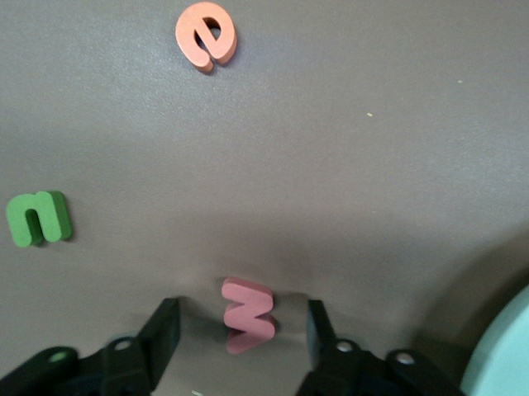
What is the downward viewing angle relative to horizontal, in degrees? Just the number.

84

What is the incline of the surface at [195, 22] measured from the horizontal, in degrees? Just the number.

2

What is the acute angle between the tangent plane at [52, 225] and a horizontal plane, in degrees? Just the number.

2

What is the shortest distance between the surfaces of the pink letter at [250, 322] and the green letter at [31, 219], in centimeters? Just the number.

7.6

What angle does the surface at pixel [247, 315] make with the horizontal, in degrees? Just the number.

2

